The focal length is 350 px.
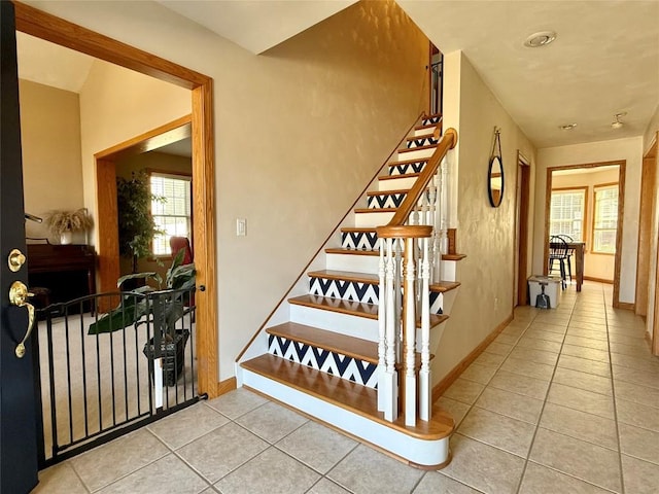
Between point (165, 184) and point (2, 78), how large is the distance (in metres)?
4.63

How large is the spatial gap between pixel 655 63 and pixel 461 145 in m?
1.57

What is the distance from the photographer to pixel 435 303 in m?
2.34

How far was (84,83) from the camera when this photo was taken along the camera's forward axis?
185 inches

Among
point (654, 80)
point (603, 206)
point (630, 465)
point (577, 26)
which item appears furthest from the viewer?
point (603, 206)

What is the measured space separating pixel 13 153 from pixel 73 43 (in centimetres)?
67

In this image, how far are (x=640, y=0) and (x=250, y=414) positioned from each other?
3203 mm

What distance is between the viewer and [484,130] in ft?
10.0

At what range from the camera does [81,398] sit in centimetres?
236

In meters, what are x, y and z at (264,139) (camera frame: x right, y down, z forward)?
(-0.49, -0.81, 2.62)

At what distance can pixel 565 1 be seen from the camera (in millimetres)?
1896

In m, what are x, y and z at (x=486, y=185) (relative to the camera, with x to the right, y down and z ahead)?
(1.43, -0.56, 3.18)

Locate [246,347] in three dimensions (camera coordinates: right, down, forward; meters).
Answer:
(-0.61, 0.73, 2.55)

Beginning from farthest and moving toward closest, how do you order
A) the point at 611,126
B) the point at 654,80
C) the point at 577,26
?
1. the point at 611,126
2. the point at 654,80
3. the point at 577,26

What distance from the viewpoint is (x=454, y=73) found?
2.51 m

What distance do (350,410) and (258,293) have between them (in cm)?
112

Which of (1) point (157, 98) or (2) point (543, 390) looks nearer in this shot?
(2) point (543, 390)

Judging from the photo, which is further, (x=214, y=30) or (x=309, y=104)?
(x=309, y=104)

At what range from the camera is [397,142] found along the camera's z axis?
4.37 m

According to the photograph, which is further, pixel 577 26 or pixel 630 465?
pixel 577 26

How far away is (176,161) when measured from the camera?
5863mm

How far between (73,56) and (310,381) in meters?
4.92

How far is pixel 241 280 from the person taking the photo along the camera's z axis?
250 centimetres
